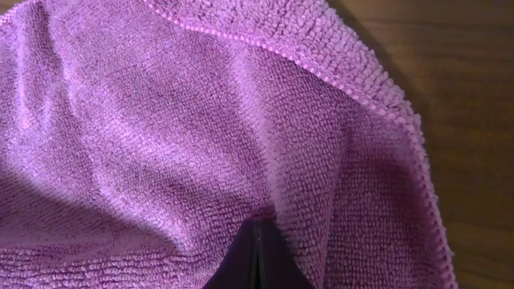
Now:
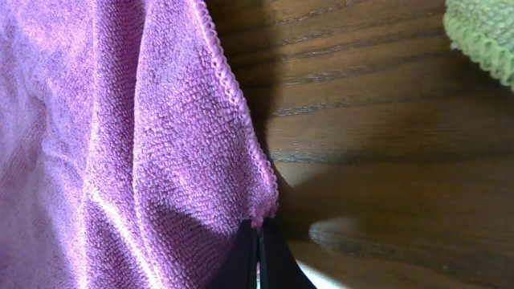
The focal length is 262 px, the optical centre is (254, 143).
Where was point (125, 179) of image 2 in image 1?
out of view
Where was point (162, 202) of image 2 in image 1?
out of view
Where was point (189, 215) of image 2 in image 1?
out of view
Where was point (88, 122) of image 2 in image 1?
out of view
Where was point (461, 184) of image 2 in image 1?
out of view
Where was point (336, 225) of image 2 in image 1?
out of view
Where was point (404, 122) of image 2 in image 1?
out of view
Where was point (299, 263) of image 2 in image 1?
out of view
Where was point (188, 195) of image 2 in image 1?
out of view
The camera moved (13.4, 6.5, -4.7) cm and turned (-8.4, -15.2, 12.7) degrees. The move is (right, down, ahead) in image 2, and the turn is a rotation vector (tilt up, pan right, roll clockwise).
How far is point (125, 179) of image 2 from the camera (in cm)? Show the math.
In image 1: out of view, so can't triangulate
Depth by eye: about 12.2 cm
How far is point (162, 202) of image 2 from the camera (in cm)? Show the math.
In image 1: out of view, so can't triangulate
Depth by eye: about 10.4 cm
